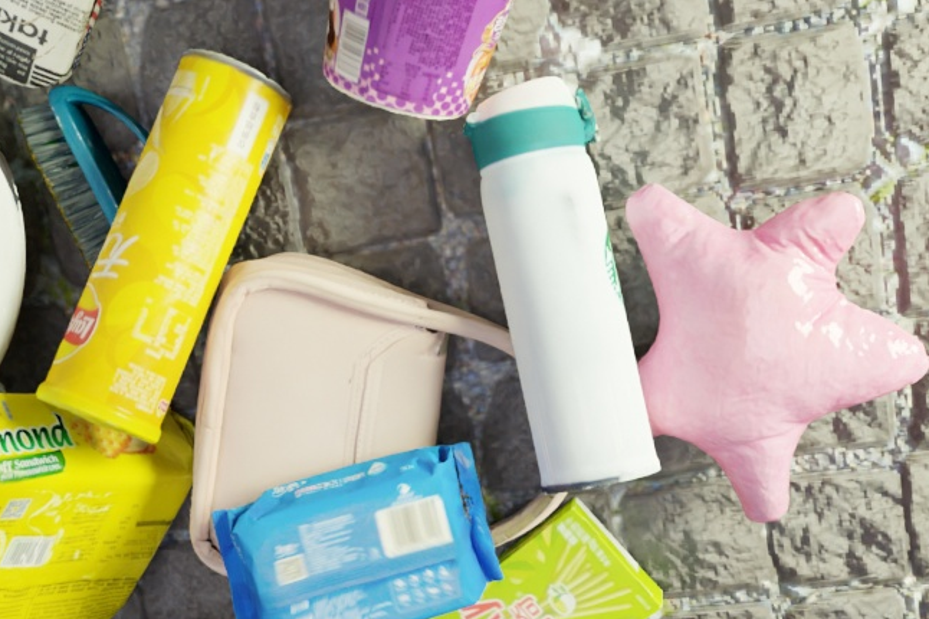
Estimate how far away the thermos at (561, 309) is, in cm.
73.3
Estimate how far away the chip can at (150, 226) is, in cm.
74.2
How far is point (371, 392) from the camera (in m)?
0.751
